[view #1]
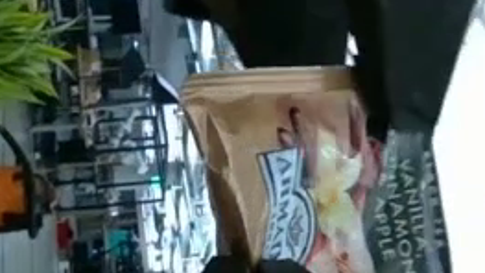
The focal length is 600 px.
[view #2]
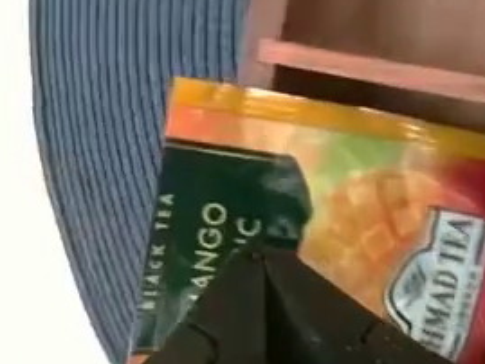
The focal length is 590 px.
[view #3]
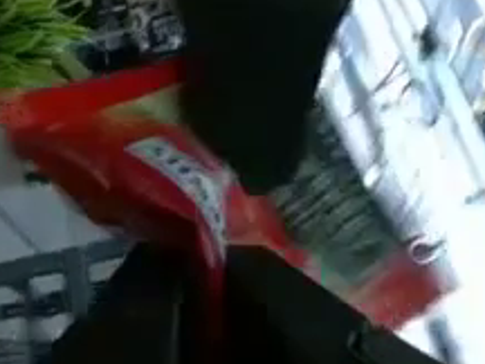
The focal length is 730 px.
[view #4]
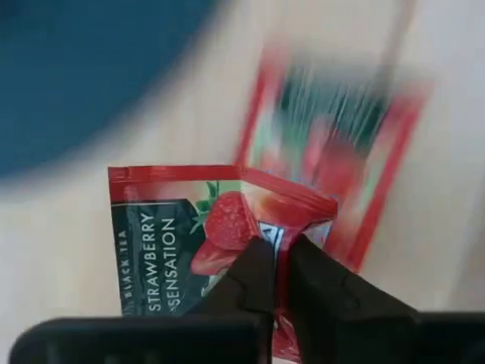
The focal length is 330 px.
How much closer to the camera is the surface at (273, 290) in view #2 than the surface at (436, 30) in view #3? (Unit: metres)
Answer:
3.97
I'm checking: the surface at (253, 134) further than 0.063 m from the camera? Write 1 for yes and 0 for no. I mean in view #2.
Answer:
1
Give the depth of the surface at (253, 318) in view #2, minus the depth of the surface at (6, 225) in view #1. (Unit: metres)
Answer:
-3.49
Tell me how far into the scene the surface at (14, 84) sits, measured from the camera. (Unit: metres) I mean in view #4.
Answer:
0.18
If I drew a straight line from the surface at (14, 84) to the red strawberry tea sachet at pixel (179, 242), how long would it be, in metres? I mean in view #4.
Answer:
0.14
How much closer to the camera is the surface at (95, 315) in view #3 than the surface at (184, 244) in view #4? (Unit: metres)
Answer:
0.04
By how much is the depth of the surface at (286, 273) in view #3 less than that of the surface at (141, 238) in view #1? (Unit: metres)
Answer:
4.52
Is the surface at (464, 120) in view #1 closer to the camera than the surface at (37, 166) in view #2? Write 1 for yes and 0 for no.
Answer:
0
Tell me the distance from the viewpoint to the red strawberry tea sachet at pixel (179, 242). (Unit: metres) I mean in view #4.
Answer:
0.11
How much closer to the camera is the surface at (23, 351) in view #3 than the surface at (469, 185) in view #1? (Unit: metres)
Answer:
1.63
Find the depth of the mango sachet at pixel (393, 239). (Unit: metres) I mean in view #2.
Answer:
0.12
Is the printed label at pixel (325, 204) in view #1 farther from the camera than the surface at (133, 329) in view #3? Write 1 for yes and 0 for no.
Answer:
1
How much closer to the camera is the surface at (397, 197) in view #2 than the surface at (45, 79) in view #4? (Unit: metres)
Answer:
0.06
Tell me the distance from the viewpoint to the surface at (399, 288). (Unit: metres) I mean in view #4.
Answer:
0.13
